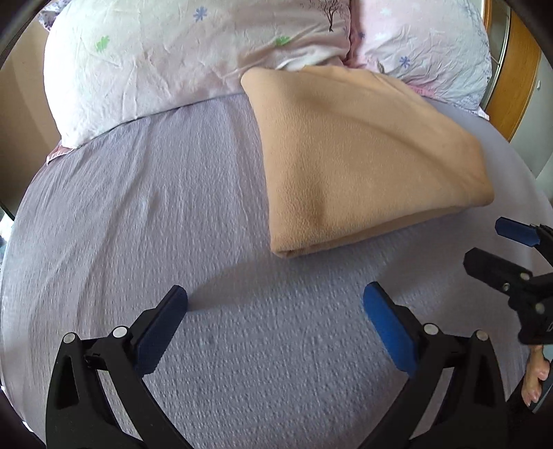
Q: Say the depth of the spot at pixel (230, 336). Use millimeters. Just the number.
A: 98
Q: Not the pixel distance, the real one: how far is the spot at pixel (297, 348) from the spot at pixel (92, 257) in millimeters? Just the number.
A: 161
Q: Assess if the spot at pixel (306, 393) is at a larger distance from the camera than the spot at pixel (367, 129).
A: no
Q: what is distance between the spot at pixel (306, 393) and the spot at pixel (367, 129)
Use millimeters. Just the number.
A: 164
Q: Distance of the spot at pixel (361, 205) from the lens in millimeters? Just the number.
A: 103
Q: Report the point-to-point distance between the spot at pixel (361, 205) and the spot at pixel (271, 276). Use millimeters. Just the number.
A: 62
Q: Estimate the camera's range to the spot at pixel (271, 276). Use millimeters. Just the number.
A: 117
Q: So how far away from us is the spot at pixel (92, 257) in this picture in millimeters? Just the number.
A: 122
